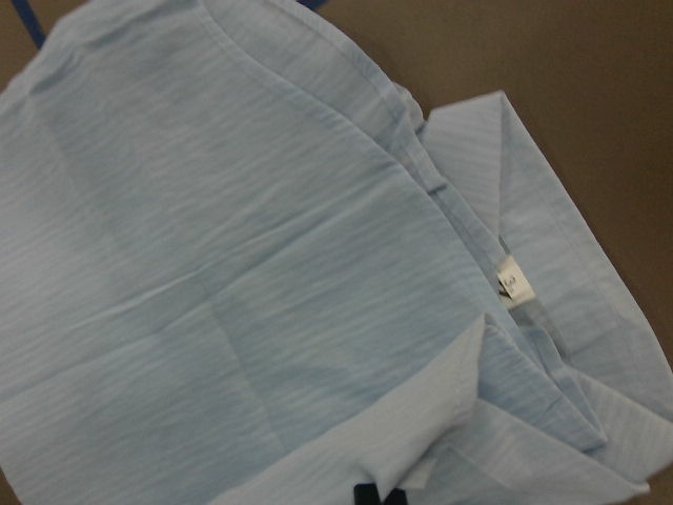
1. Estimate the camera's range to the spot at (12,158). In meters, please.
0.310 meters, roughly.
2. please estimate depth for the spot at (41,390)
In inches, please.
I'd estimate 12.3 inches.
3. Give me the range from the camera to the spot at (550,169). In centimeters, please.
Roughly 25.5 centimeters.
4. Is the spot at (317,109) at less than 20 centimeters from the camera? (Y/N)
N
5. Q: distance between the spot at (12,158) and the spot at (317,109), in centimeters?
Best guess: 20.1 centimeters.
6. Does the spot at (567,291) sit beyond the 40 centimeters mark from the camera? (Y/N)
N
